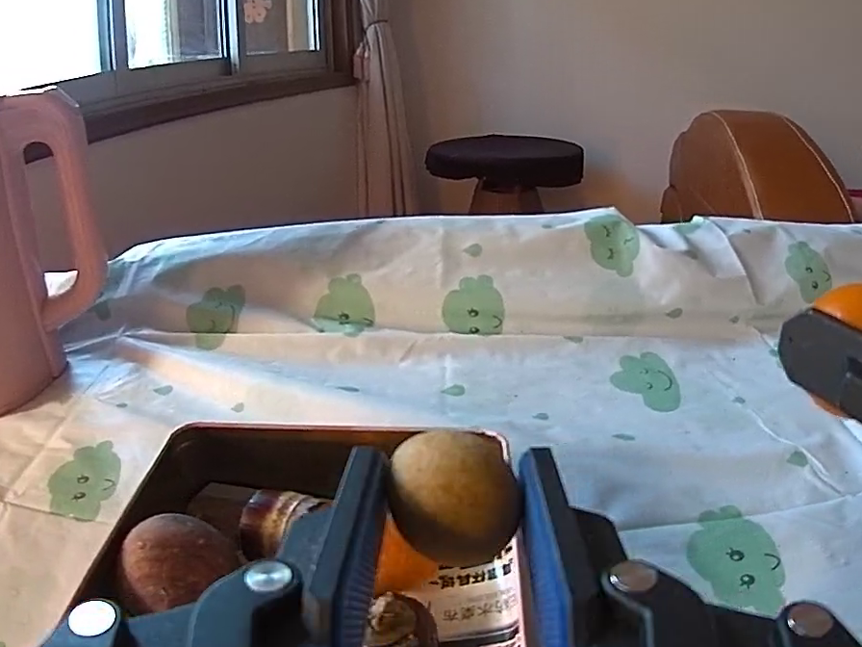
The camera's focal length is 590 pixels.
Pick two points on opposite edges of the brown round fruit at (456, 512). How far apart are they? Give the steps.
Real span ≈ 2.6 cm
Opposite edges: (456, 431), (456, 565)
Span in pixels = 565 - 431 = 134 px
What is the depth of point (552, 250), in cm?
43.9
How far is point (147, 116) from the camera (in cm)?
125.5
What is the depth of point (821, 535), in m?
0.223
